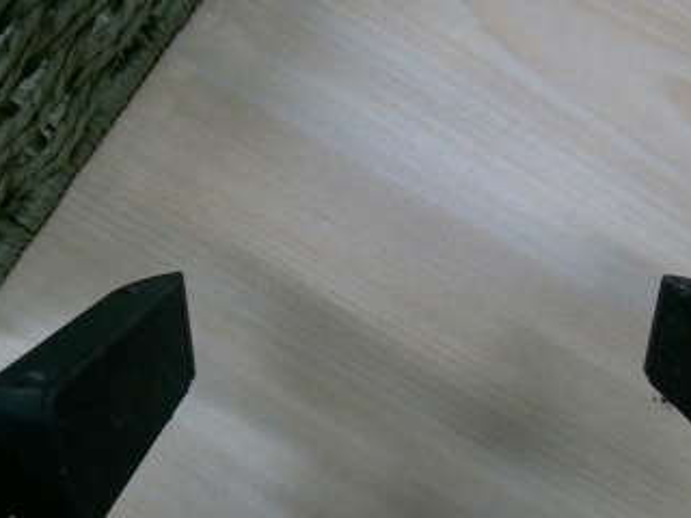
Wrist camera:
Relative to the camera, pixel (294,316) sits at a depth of 122 millimetres.
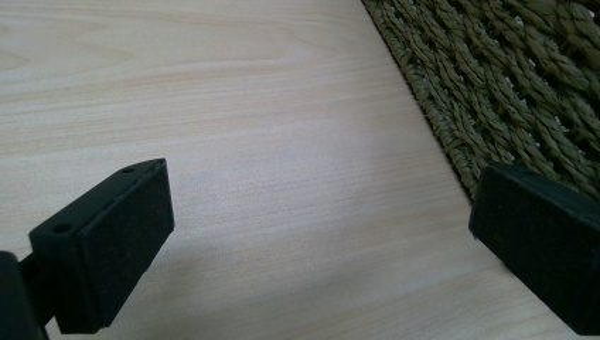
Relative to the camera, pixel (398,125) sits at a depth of 155 millimetres.
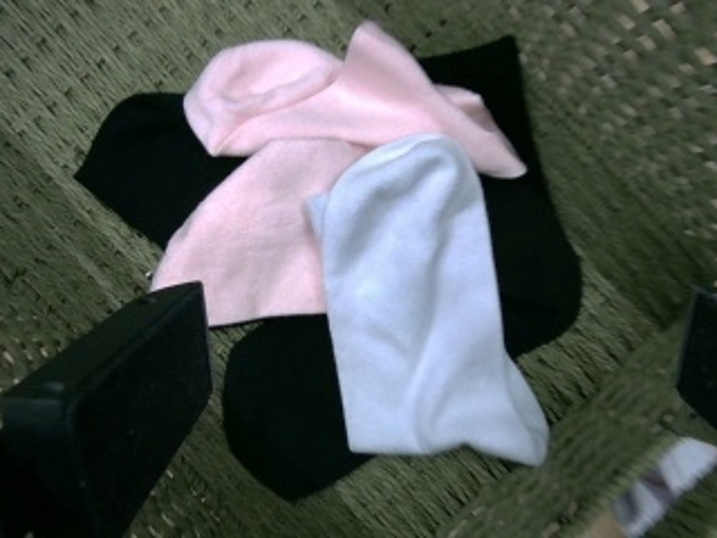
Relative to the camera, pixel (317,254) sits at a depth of 221 millimetres.
